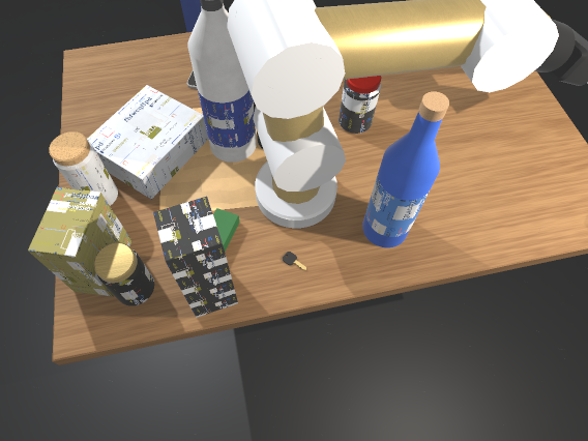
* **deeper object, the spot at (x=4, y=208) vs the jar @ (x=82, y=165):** The spot at (x=4, y=208)
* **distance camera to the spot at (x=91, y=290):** 69.5 centimetres
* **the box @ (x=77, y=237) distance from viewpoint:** 59.1 centimetres
